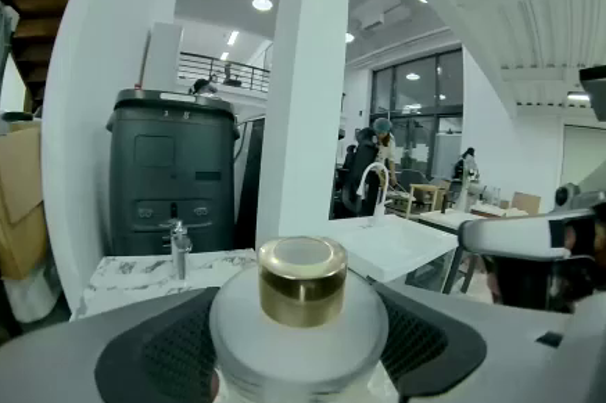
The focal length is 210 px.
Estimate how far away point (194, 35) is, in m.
4.349
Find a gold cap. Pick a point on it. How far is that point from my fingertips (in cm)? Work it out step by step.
Where the fingertips would meet: pixel (314, 283), depth ≈ 11.0 cm
Gold cap: pixel (301, 284), depth ≈ 6.0 cm
Ahead = object depth - fingertip depth = 6.0 - 11.0 = -5.0 cm
Right of the fingertips ≈ -0.8 cm
Down from the fingertips ≈ -2.4 cm
Distance = sqrt(ahead^2 + right^2 + down^2) = sqrt((-5.0)^2 + (-0.8)^2 + (-2.4)^2) = 5.6 cm
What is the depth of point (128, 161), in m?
0.680
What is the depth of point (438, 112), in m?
4.868
